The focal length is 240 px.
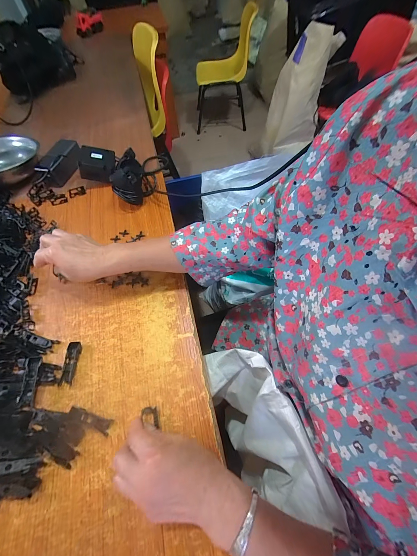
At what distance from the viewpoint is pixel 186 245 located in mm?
383

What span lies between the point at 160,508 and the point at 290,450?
8.92 inches

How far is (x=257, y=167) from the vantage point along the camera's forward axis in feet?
2.08

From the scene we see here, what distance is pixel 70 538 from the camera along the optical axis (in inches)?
11.15

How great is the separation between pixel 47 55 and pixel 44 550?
147.3cm

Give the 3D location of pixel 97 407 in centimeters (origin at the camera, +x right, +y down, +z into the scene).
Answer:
(-16.5, 19.3, 35.2)

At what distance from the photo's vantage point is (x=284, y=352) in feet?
1.14

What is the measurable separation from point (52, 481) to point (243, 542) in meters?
0.26

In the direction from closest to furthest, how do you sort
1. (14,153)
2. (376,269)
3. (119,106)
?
(376,269)
(14,153)
(119,106)

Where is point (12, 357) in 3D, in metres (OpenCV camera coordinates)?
(-0.310, 0.125, 0.374)

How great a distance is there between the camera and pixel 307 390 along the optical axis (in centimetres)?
28.9

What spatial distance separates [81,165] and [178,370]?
51.4 cm

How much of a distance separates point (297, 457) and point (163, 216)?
51.9 centimetres

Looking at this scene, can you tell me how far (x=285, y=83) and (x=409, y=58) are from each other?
0.77 m

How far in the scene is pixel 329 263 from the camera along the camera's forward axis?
257 mm

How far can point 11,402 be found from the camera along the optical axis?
343 millimetres

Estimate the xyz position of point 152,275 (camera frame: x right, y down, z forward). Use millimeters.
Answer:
(-108, -5, 459)

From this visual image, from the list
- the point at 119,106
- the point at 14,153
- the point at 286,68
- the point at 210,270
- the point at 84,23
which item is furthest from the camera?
the point at 84,23

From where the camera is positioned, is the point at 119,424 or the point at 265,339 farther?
the point at 265,339

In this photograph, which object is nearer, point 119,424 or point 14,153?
point 119,424

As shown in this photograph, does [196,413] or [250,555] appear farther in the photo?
[196,413]

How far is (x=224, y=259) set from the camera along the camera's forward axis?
14.66 inches

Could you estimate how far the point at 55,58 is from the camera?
972mm
